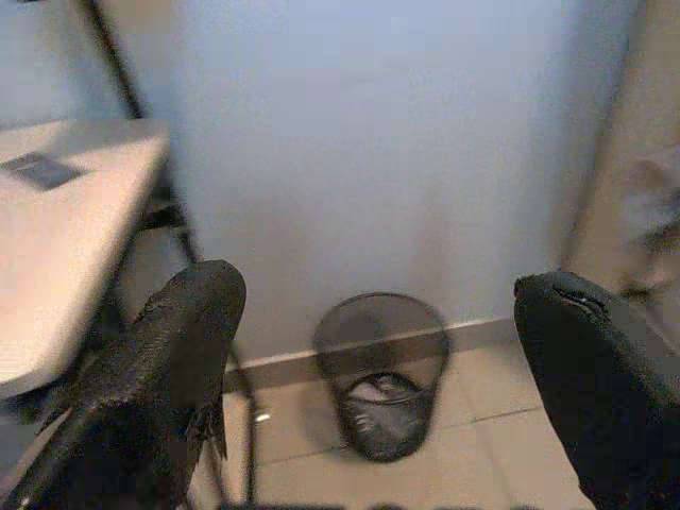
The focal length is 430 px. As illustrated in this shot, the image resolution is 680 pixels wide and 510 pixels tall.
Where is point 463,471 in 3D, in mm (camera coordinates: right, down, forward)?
(235, 413, 853)

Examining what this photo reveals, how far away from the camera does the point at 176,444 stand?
69 millimetres

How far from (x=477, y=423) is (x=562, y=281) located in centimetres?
92.6

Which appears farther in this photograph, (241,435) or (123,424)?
(241,435)

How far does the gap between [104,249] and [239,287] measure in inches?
13.90

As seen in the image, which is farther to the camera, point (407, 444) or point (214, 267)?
point (407, 444)

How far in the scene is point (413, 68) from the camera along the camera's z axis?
2.137 ft

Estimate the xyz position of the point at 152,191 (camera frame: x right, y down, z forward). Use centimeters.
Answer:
(-21.6, -7.7, 49.2)

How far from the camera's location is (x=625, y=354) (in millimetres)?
67

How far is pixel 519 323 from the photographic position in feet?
0.325

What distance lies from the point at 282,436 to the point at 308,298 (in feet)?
1.027

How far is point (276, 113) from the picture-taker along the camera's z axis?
2.166 ft

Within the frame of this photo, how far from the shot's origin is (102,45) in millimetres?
517

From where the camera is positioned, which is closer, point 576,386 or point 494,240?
point 576,386

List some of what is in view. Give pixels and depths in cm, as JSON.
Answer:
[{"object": "bin", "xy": [383, 372], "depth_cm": 98.2}]

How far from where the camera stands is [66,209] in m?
0.450

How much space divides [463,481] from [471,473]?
23 millimetres

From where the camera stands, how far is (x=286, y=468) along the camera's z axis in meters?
0.886
